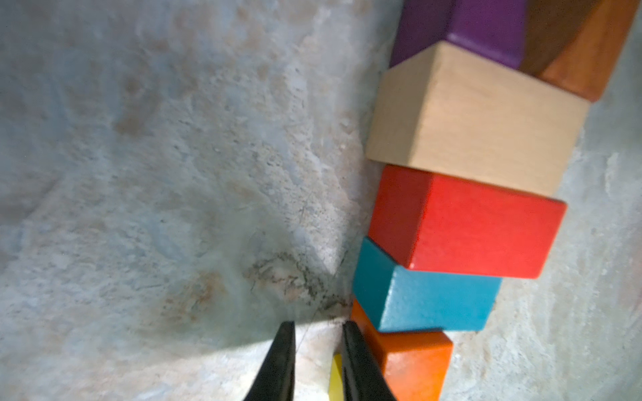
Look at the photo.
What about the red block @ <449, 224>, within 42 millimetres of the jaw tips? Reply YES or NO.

NO

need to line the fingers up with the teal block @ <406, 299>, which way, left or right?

Should be right.

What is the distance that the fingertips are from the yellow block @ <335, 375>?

The fingertips are 2.7 centimetres from the yellow block @ <335, 375>.

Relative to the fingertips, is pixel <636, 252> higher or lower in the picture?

In the picture, pixel <636, 252> appears higher than the fingertips.

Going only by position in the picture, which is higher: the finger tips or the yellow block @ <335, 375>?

In the picture, the finger tips appear higher than the yellow block @ <335, 375>.

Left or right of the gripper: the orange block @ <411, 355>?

Hmm, right.

